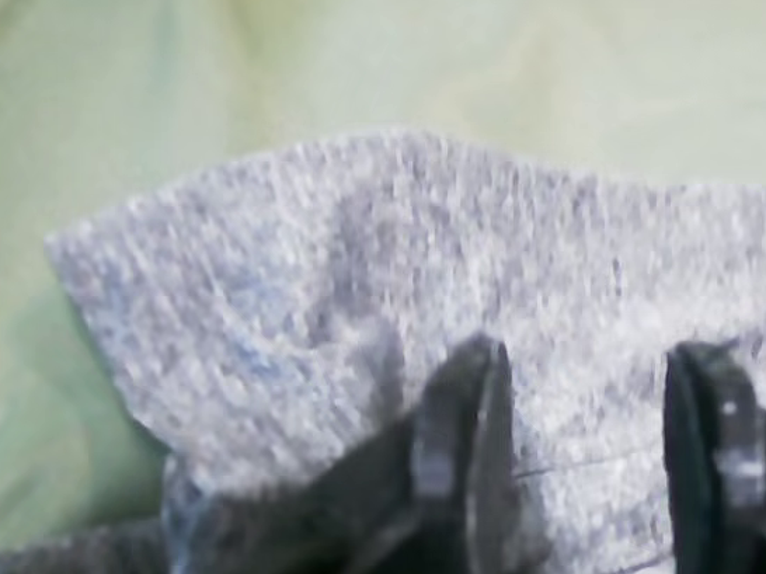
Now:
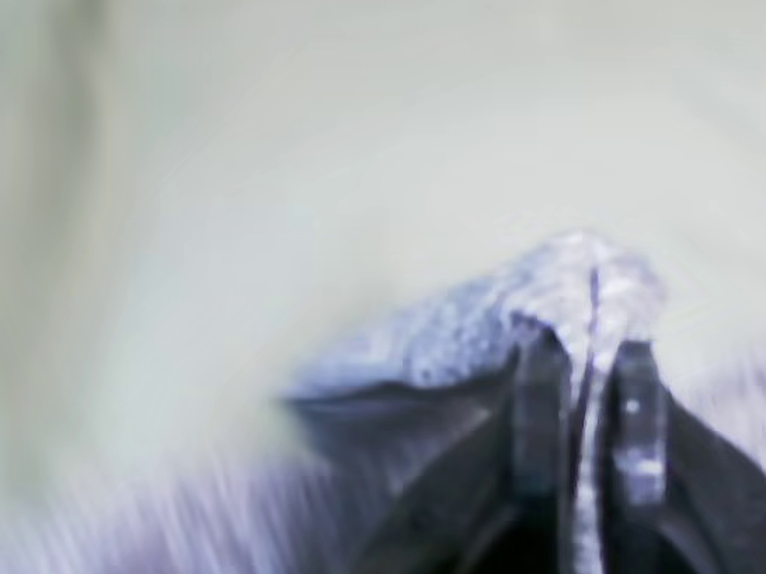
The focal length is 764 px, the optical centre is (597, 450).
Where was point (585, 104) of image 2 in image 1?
out of view
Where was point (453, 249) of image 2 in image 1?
[680, 7]
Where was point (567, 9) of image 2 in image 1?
out of view
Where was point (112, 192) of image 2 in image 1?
out of view
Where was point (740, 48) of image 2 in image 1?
out of view
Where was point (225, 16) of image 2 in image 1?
out of view
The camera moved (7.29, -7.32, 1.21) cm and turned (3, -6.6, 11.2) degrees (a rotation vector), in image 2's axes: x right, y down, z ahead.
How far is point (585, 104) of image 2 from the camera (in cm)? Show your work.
Match in image 1: out of view, so can't triangulate
Depth by eye: about 26.3 cm
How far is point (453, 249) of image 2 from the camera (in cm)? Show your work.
Match in image 1: (680, 7)
Lens distortion: small
Corrected for the turn = (680, 7) rotated by (-3, 6.6, -11.2) degrees = (683, 38)
Parallax in x = 683 - 453 = 230 px
Pixels from centre = 683 - 597 = 86 px
Depth = (focal length * move right - pixels from centre * move ahead) / parallax = (764 * 7.29 - 86 * 1.21) / 230 = (5569.56 - 104.06) / 230 = 5465.5 / 230 = 23.8 cm
